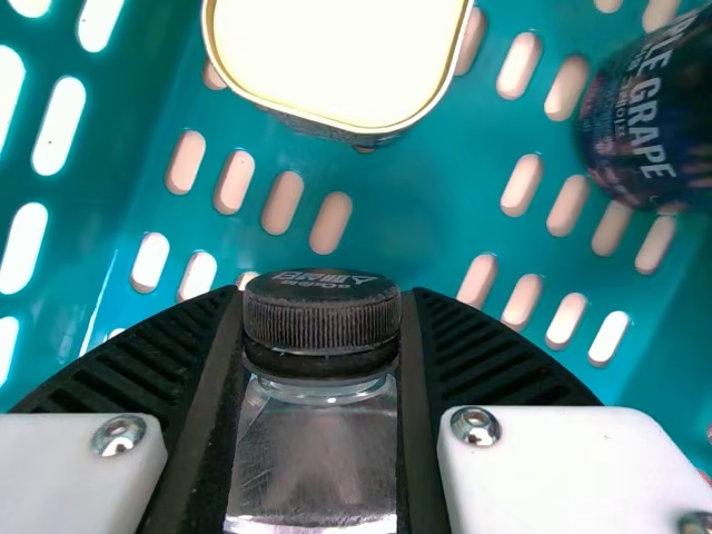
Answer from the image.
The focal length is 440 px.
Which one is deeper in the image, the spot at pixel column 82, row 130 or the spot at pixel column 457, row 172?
The spot at pixel column 457, row 172 is further.
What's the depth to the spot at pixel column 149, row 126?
It's about 0.14m away.
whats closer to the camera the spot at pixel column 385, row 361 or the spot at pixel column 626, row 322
It's the spot at pixel column 385, row 361.
